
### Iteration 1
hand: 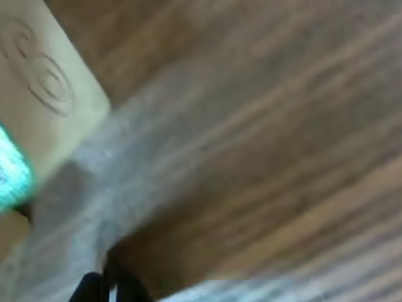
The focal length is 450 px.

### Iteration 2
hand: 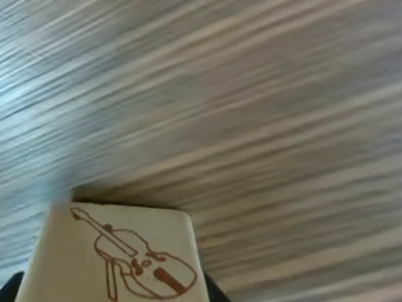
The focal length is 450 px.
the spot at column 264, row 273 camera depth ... 98 mm
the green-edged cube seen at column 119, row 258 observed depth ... 75 mm
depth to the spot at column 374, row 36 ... 78 mm
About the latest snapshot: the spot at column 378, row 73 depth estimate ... 81 mm
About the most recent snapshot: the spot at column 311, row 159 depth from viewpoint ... 87 mm
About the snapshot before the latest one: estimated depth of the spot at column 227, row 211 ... 86 mm
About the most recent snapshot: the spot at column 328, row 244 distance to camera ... 94 mm
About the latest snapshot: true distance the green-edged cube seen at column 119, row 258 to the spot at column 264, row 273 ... 35 mm
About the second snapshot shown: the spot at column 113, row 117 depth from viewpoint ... 86 mm
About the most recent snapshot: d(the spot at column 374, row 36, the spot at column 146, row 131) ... 42 mm
